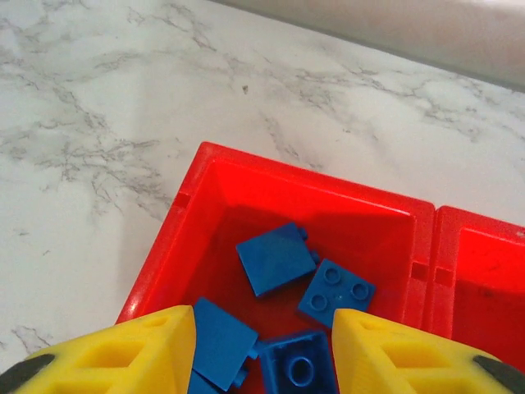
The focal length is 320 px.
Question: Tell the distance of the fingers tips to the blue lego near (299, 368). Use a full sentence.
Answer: The separation between the fingertips and the blue lego near (299, 368) measures 80 mm.

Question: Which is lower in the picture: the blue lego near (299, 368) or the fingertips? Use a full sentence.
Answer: In the picture, the blue lego near (299, 368) appears lower than the fingertips.

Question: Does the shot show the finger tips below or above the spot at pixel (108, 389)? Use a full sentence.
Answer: The finger tips appear above the spot at pixel (108, 389) in the shot.

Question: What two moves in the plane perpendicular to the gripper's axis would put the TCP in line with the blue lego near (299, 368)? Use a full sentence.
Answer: The sideways and vertical offset from the gripper's axis to the blue lego near (299, 368) is 17 mm to the right and 68 mm down.

